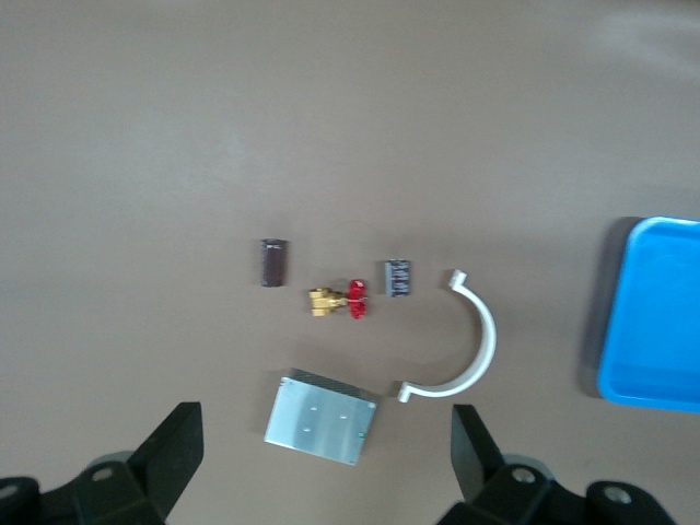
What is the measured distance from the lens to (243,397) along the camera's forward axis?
0.606 meters

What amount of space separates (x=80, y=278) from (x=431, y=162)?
0.503 metres

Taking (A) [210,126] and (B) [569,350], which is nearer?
(A) [210,126]

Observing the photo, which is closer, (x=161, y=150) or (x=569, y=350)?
(x=161, y=150)

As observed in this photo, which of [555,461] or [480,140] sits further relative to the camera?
[555,461]

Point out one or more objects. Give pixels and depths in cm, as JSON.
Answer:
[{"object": "grey metal box", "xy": [323, 418], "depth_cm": 57.4}]

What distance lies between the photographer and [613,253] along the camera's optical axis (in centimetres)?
58.5

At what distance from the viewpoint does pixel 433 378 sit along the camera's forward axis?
608 millimetres

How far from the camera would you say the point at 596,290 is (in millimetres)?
592

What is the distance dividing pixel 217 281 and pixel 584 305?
51.5 centimetres

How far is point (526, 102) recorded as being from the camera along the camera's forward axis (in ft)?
1.818

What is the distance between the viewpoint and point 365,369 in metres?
0.604

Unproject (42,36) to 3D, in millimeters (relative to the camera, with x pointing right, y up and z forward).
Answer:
(-393, 291, 532)

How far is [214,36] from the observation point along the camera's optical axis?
1.759 ft

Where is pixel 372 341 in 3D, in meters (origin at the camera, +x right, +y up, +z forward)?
(0.027, -0.105, 0.598)

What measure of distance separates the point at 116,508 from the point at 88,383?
617mm

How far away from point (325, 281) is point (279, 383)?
162 millimetres

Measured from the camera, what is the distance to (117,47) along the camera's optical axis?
535 mm
